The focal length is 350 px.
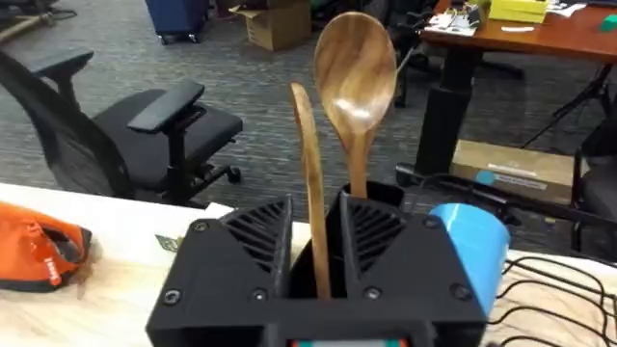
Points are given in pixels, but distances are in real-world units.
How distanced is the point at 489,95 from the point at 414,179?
1092mm

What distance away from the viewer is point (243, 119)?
7.303ft

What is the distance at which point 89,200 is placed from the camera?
470 millimetres

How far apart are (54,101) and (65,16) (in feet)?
12.344

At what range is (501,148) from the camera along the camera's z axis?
169.1cm

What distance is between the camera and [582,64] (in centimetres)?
267.5

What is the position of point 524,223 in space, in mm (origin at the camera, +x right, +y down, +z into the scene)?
(921, 239, 1533)

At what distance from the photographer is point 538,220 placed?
1546mm

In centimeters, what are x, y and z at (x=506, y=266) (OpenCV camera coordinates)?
(20.9, 10.6, 38.0)

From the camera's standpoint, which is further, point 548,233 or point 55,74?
point 548,233

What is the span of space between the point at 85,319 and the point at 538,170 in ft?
5.718

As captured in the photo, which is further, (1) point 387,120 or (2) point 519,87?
(2) point 519,87

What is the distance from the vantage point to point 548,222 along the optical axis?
5.034 ft

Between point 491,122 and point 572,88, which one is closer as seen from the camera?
point 491,122

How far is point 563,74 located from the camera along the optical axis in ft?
8.418

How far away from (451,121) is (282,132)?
101.5 centimetres

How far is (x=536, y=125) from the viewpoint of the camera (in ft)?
6.910

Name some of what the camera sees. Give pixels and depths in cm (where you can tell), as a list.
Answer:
- black holder [381, 197]
- blue holder [468, 242]: 29.6 cm
